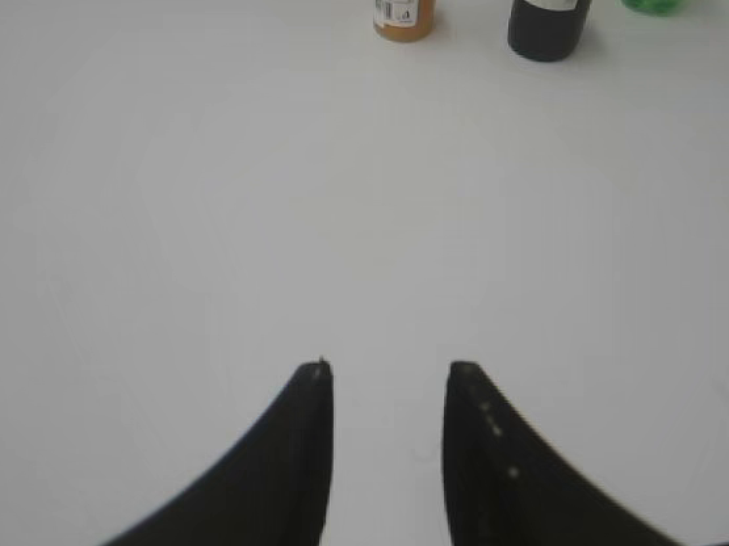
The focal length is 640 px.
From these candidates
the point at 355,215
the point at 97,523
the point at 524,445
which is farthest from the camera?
the point at 355,215

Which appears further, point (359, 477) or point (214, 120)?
point (214, 120)

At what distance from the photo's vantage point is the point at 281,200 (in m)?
0.382

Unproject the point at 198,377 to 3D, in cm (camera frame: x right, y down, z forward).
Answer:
(-7.9, 5.0, 31.2)

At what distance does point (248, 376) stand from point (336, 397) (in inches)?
1.72

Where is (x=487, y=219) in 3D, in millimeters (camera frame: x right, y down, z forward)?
(73, -32, 381)

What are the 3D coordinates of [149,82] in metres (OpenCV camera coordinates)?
(-0.147, -0.131, 0.439)

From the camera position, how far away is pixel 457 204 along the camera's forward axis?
1.272 ft

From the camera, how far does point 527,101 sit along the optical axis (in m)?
0.450

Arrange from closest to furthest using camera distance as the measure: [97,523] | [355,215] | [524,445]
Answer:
[524,445] < [97,523] < [355,215]

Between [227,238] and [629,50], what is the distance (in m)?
0.346

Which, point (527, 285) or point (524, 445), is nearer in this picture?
point (524, 445)

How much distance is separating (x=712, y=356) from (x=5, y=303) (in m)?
0.357

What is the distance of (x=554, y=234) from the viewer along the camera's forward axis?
14.78 inches

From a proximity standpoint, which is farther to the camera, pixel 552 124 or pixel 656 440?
pixel 552 124

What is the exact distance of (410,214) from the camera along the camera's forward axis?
0.381 m

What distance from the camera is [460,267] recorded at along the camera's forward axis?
1.178 feet

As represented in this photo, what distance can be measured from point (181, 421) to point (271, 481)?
235mm

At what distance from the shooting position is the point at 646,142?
1.402 ft

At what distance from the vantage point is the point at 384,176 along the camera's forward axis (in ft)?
1.306

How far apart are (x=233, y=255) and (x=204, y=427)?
0.098 metres

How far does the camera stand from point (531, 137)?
42.7 centimetres

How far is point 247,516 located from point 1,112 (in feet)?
1.392
